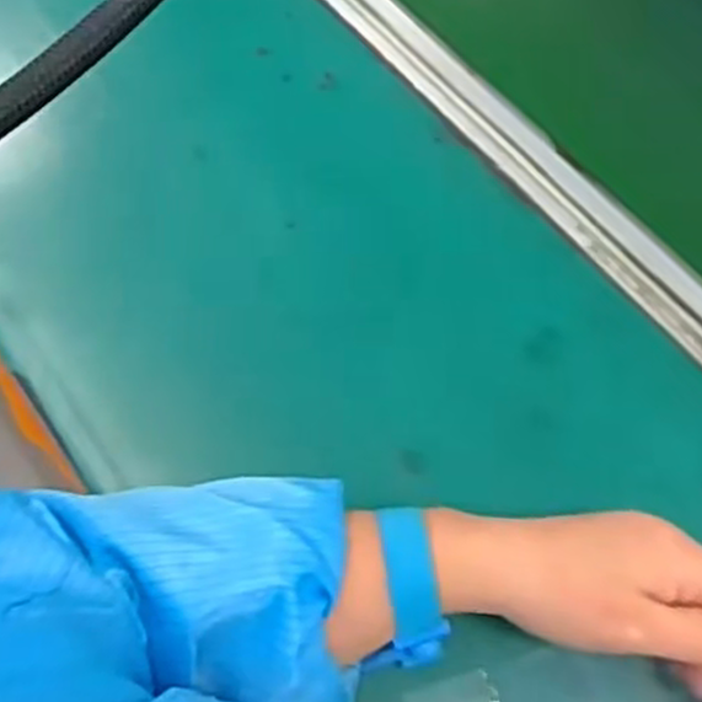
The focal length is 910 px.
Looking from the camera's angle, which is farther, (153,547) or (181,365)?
(181,365)

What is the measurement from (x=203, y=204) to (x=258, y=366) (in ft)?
0.368

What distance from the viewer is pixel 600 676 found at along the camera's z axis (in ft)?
1.508

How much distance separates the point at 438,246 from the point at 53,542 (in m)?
0.280

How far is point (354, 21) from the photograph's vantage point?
594mm

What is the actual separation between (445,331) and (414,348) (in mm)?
20

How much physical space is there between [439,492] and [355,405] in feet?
0.206

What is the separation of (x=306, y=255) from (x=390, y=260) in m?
0.049

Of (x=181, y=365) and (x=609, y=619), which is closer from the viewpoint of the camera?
(x=609, y=619)

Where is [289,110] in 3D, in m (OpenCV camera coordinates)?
(-0.040, -0.157, 0.577)

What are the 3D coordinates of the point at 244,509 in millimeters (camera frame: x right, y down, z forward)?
(-48, 67, 407)

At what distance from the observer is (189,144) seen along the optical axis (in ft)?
1.869

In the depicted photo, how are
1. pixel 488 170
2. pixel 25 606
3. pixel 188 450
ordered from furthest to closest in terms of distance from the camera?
pixel 488 170 > pixel 188 450 > pixel 25 606

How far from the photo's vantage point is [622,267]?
1.773ft

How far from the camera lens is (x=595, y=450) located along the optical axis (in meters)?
0.499

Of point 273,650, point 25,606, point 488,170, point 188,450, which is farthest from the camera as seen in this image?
point 488,170

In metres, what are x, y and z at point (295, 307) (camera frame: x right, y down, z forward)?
(-0.033, -0.027, 0.530)

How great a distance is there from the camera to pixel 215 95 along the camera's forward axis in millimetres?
582

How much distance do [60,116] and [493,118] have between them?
275 mm

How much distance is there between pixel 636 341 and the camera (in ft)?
1.703

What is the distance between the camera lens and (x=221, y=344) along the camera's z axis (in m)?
0.517

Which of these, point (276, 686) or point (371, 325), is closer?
point (276, 686)

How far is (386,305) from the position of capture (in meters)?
0.529
